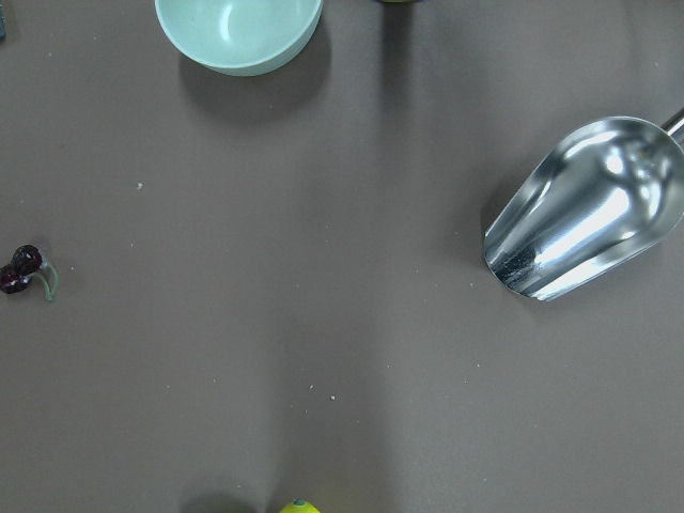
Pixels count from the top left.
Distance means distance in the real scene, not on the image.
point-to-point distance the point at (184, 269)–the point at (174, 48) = 197 mm
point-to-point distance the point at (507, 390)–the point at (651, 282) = 135 mm
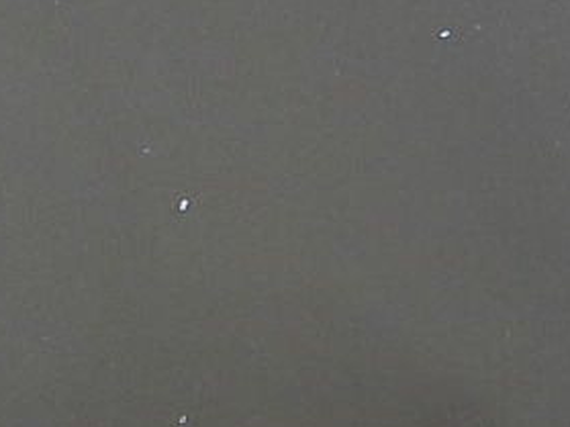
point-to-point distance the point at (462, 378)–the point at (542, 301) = 33 mm
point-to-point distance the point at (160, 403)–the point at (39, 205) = 67 mm
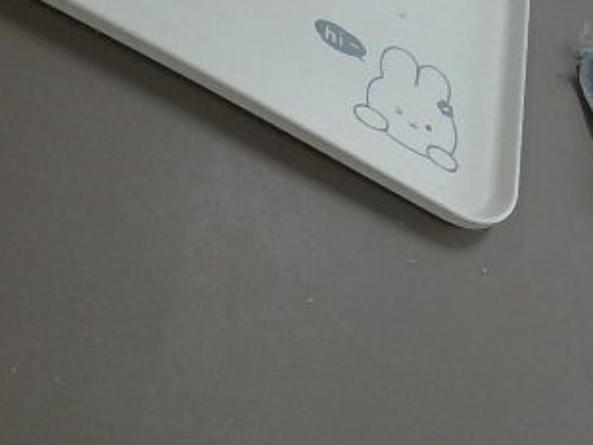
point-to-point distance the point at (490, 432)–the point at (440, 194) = 116 mm
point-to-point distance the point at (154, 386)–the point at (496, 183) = 215 mm
